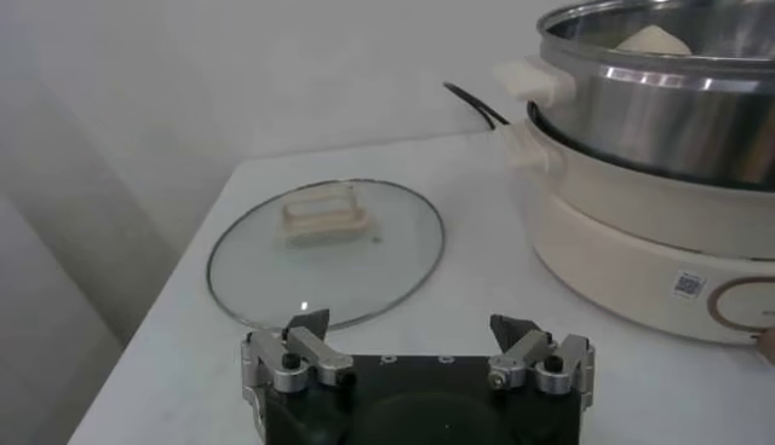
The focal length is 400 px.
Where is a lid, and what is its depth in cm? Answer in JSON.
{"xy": [334, 248], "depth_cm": 44.8}
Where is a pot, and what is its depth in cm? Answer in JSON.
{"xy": [669, 115], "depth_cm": 23.5}
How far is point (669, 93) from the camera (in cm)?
23.0
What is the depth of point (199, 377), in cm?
32.9
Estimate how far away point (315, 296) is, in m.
0.388
